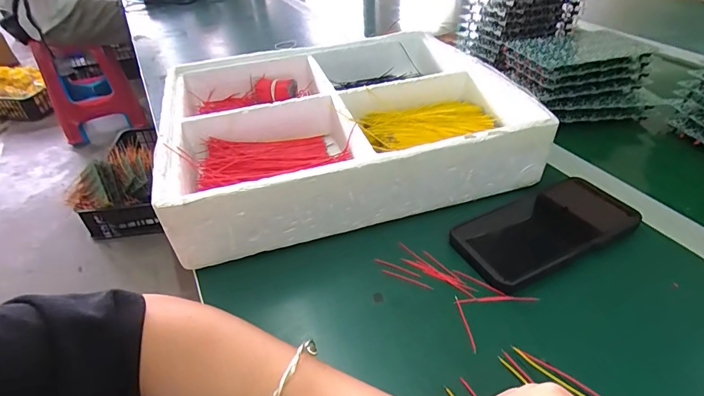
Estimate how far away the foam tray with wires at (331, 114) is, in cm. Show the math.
Edge pixels: (152, 205), (546, 109)
Actual size ≈ 49.8 cm
Size in pixels = √((546 - 152)² + (205 - 109)²) = 406 px
Focal length ≈ 400 px
Depth = focal length × actual size / size in pixels = 400 × 49.8 / 406 = 49.1 cm
